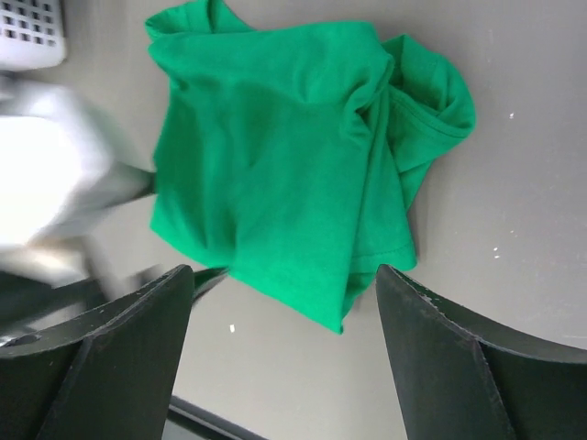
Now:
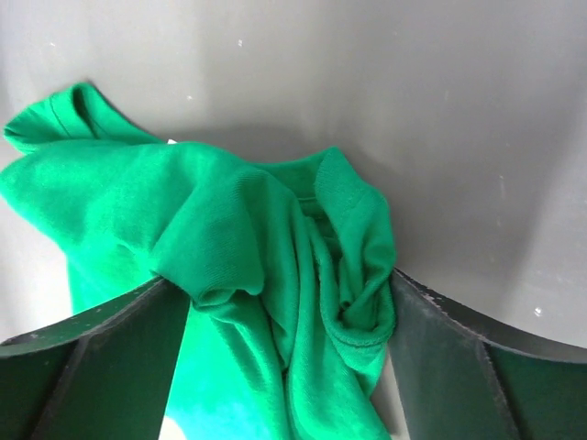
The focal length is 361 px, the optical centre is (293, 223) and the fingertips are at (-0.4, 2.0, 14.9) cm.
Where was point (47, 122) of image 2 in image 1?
[176, 21]
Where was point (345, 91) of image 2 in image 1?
out of view
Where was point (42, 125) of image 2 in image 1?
[172, 22]
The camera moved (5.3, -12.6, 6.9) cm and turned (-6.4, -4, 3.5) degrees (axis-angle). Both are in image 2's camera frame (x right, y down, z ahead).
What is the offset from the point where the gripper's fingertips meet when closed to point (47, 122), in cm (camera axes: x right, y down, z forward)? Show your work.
Same point in image 1: (176, 21)
Lens distortion: small
Without the rotation = (176, 21) rotated by (6.4, 4, -3.5) degrees = (182, -23)
Shift in y = -23 - 122 = -145 px
Pixels from centre = -23 - 223 = -246 px
Depth = (focal length * move down - pixels from centre * move ahead) / shift = (361 * (-12.6) - (-246) * 6.9) / (-145) = (-4548.6 - (-1697.4)) / (-145) = -2851.2 / (-145) = 19.7 cm
Right of the camera: about -13.7 cm
Down from the camera: about -5.6 cm
Offset = (right, down, depth) - fingertips = (-13.7, -5.6, 19.7) - (-0.4, 2.0, 14.9) = (-13.3, -7.6, 4.8) cm
Between the fingers? no
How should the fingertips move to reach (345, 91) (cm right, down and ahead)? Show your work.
Same point in image 1: out of view, so can't triangulate
Depth: about 13.1 cm
Right of the camera = (x - centre x) * depth / focal length = (345 - 293) * 13.1 / 361 = 1.9 cm
Down from the camera = (y - centre y) * depth / focal length = (91 - 223) * 13.1 / 361 = -4.8 cm
Offset = (right, down, depth) - fingertips = (1.9, -4.8, 13.1) - (-0.4, 2.0, 14.9) = (2.3, -6.8, -1.8) cm
Between the fingers? no
